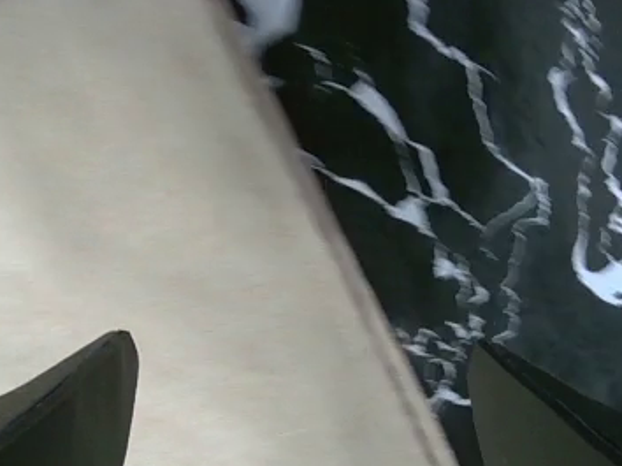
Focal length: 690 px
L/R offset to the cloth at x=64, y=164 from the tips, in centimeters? Left 6.3 cm
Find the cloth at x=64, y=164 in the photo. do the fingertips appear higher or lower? Lower
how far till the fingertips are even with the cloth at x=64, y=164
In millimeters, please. About 60 mm
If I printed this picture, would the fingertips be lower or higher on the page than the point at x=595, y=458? Higher
